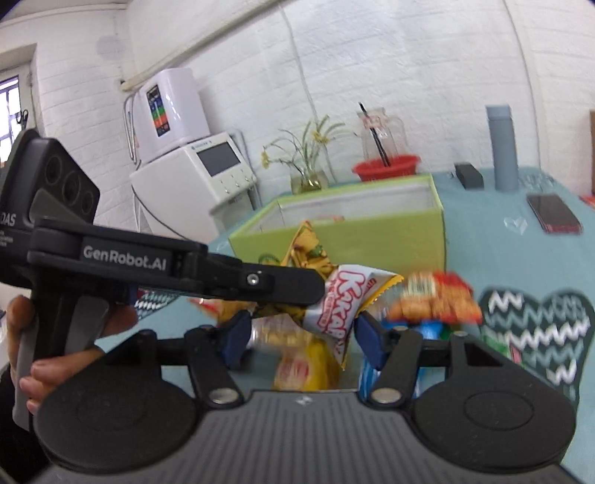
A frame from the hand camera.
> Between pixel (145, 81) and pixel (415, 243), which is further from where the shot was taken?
Pixel (145, 81).
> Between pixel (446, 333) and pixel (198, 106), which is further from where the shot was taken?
Pixel (198, 106).
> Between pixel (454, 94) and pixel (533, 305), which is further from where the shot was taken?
Pixel (454, 94).
